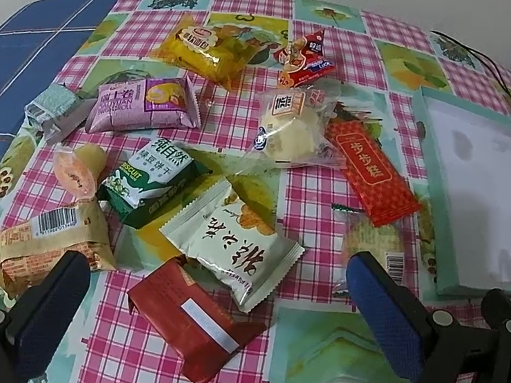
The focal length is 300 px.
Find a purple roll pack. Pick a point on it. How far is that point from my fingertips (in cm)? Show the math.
Where the fingertips would meet: at (216, 245), depth ≈ 13.1 cm
Purple roll pack: at (145, 105), depth ≈ 26.2 cm
Ahead = object depth − fingertip depth = 26.2 − 13.1 = 13.1 cm
Right of the fingertips ≈ -6.4 cm
Down from the fingertips ≈ -9.0 cm
Total distance = √(ahead² + right² + down²) = √(13.1² + (-6.4)² + (-9.0)²) = 17.1 cm
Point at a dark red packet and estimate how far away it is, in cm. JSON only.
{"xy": [194, 316], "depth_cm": 16.8}
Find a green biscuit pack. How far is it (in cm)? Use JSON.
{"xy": [150, 183], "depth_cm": 22.4}
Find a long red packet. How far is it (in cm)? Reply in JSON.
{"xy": [371, 169], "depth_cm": 23.8}
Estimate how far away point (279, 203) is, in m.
0.244
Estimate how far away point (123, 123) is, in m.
0.268
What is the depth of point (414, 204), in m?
0.220
